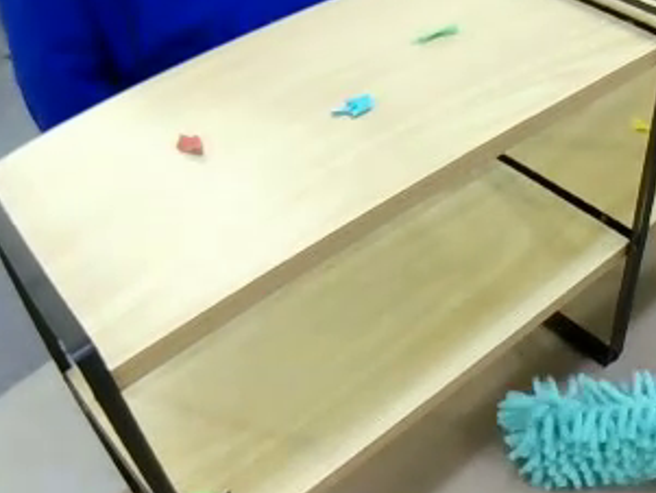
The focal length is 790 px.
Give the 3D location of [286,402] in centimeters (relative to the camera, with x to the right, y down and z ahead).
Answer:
(-2.9, 10.3, 52.3)

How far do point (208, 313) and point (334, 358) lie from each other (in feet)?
0.700

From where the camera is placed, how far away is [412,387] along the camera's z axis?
0.520 meters

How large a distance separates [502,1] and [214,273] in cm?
29.9

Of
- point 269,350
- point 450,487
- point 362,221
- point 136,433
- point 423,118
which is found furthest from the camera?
point 450,487

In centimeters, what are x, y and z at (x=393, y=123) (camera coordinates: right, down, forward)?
(3.4, -6.7, 42.7)

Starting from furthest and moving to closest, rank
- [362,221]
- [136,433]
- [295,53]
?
1. [295,53]
2. [362,221]
3. [136,433]

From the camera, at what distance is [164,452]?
0.504 metres

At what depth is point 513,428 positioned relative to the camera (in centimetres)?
61.9

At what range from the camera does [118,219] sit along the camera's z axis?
1.302 ft

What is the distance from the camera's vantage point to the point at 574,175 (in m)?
0.659

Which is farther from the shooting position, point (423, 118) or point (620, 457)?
point (620, 457)

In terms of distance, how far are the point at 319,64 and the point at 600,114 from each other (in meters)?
0.358

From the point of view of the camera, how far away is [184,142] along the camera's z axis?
433mm

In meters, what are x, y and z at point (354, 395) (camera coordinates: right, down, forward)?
(0.016, 0.099, 0.522)

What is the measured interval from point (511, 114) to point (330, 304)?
8.73 inches

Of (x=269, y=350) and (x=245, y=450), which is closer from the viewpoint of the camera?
(x=245, y=450)

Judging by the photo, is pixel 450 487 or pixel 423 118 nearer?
pixel 423 118

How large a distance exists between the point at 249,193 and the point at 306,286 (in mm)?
213

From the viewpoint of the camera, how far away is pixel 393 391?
1.706 feet

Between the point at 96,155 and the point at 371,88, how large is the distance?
16.2 centimetres

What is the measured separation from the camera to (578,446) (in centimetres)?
58.5

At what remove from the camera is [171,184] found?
1.352ft
